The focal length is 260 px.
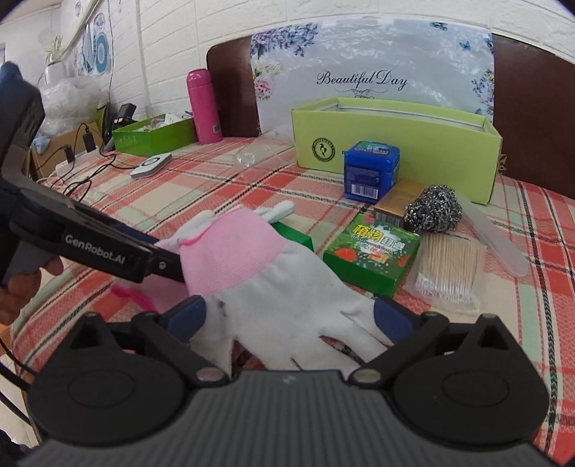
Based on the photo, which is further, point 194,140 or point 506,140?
point 194,140

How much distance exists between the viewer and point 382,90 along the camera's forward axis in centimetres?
39.8

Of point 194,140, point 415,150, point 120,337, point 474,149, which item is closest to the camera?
point 120,337

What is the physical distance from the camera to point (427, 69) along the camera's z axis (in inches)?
13.13

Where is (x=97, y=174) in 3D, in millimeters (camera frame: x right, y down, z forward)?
(-472, -143, 530)

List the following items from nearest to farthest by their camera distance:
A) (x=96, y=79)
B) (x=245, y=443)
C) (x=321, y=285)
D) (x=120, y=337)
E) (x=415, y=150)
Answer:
(x=245, y=443) → (x=120, y=337) → (x=321, y=285) → (x=415, y=150) → (x=96, y=79)

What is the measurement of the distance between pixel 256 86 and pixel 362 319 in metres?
0.548

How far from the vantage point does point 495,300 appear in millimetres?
157

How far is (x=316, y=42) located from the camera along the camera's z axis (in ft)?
1.336

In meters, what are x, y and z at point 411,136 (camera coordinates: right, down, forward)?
(0.143, -0.111, 0.272)

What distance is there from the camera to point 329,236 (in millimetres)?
244

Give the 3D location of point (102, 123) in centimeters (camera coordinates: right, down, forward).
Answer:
(-85.9, -50.8, 94.4)

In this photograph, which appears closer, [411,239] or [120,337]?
[120,337]

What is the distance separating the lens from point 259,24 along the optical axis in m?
0.463

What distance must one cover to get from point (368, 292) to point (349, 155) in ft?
0.502

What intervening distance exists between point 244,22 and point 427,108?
1.477 ft

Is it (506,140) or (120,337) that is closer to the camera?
(120,337)

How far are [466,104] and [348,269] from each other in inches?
14.37

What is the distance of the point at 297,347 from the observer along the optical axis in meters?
0.144

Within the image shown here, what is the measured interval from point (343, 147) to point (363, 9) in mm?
302

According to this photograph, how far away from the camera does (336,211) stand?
27.9 cm

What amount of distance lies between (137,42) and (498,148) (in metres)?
1.107

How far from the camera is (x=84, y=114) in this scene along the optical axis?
34.28 inches
